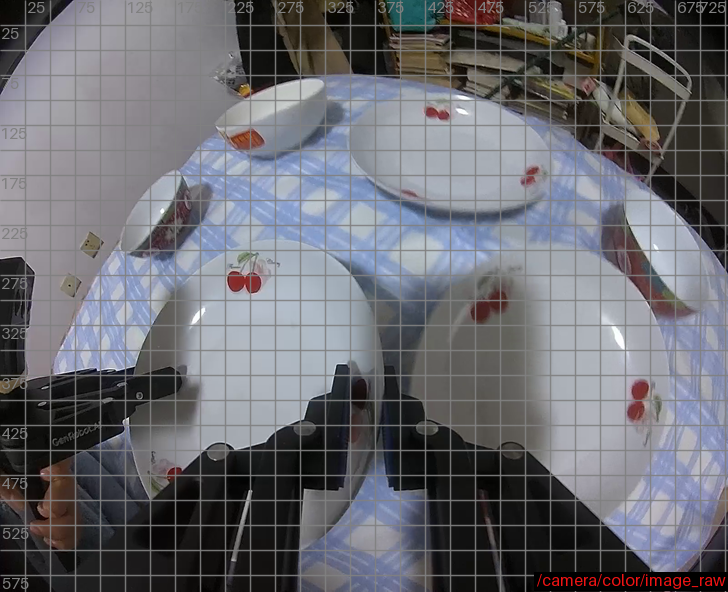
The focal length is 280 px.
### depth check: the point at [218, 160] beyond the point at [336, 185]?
yes

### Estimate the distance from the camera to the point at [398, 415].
Its depth is about 85 mm.

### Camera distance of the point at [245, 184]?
Roughly 267 mm from the viewpoint.

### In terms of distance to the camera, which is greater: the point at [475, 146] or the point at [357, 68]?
The point at [357, 68] is deeper.

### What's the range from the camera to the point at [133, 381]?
Estimated at 125 mm.

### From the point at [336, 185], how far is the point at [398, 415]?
About 209 mm.

